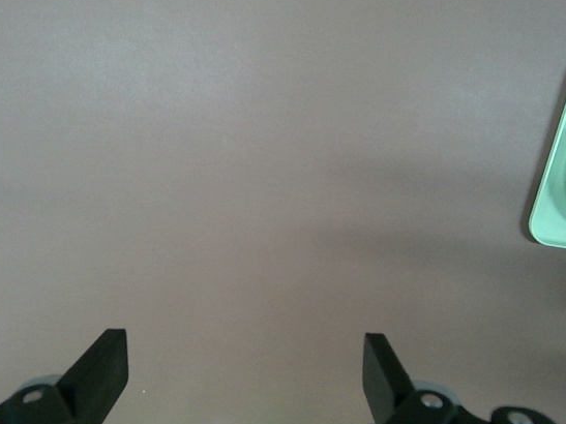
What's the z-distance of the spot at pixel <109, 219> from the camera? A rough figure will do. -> 0.59 meters
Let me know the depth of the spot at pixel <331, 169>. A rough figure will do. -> 0.57 meters
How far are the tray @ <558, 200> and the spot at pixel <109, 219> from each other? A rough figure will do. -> 0.64 meters
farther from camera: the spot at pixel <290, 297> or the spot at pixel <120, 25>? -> the spot at pixel <290, 297>
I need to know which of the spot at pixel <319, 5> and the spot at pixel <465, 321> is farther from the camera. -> the spot at pixel <465, 321>
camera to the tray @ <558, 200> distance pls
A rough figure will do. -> 0.57 meters
